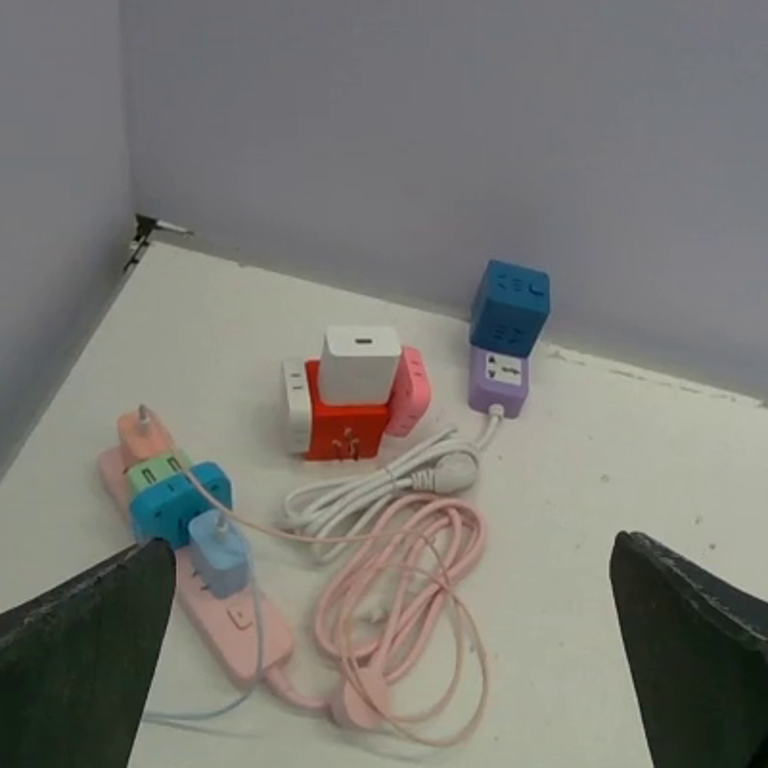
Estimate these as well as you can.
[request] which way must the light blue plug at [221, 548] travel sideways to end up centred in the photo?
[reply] right
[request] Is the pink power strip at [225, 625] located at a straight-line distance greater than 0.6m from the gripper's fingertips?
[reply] no
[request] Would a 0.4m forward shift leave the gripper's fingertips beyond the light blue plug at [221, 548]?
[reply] yes
